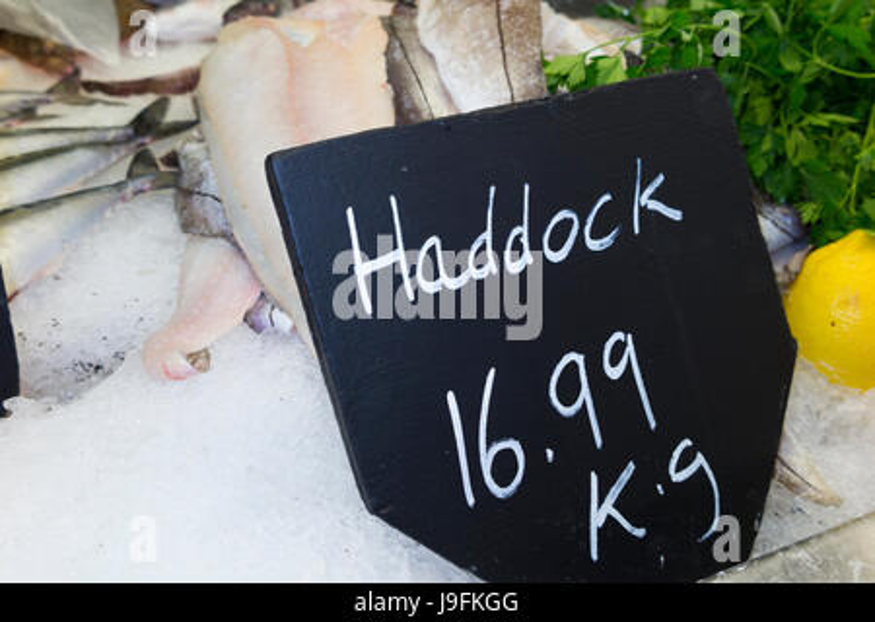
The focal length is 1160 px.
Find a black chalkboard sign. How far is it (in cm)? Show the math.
Pixel: (562, 341)
Edge pixels: (376, 131), (745, 554)
Size in the image = sqrt((745 - 376)**2 + (554 - 131)**2) = 561 px
Physical size ~ 22.0 cm
Depth = focal length * physical size / size in the image = 1160 * 22.0 / 561 = 45.5 cm
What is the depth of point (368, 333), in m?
0.432
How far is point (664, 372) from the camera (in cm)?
46.9
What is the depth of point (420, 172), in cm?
44.3
